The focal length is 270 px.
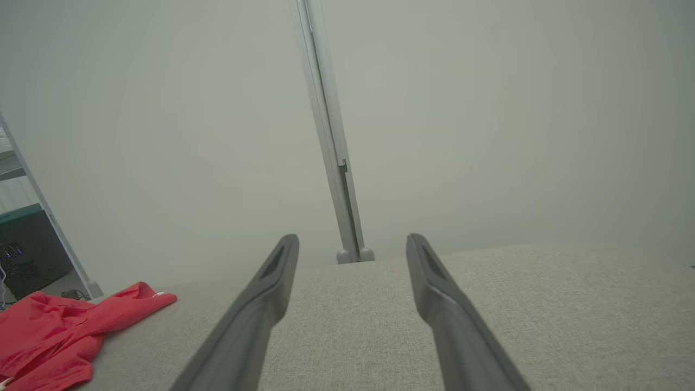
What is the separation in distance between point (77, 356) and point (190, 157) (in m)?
0.561

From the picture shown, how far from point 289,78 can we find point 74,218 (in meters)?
0.853

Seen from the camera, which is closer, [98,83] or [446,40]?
[446,40]

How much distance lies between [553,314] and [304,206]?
0.604 metres

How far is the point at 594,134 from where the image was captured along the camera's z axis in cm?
59.5

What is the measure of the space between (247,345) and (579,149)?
81.0 cm

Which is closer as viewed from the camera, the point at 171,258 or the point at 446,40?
the point at 446,40

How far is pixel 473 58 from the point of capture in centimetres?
58.1

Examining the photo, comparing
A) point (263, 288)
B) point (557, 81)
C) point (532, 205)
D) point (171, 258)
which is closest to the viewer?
point (263, 288)

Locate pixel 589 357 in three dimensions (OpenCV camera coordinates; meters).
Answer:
(0.199, 0.115, 0.212)

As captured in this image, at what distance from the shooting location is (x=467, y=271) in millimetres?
369

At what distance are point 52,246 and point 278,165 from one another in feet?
6.065

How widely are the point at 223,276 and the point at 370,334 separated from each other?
72.9 centimetres

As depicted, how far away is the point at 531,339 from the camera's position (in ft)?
0.785

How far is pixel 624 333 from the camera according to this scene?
22.5 centimetres

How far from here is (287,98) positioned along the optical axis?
25.95 inches

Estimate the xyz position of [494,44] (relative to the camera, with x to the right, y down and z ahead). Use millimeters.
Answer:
(317, -374, 566)

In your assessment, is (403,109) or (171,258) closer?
(403,109)

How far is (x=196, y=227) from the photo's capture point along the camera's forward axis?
81.1cm

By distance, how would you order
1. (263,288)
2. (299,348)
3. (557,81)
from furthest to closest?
(557,81), (299,348), (263,288)

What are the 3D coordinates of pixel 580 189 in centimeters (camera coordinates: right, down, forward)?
(56.9, -6.9, 64.1)

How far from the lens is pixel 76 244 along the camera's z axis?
879 millimetres

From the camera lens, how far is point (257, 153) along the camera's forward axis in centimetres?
71.4
